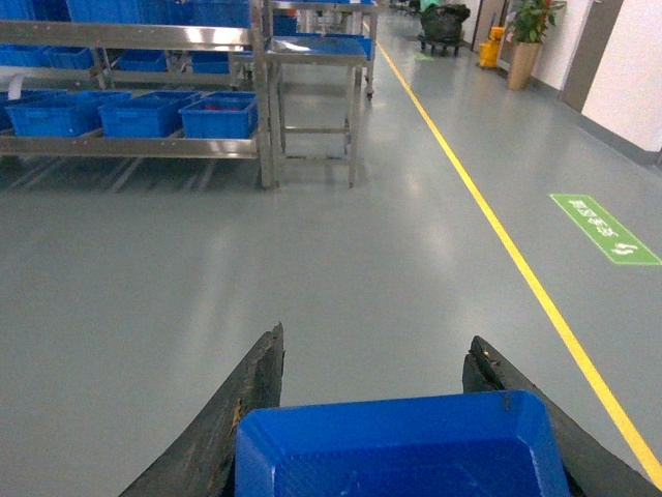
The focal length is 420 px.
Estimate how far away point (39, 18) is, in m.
1.932
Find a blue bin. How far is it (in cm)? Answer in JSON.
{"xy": [474, 444], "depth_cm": 5.7}
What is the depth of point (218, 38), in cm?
197.6
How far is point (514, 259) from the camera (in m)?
2.096
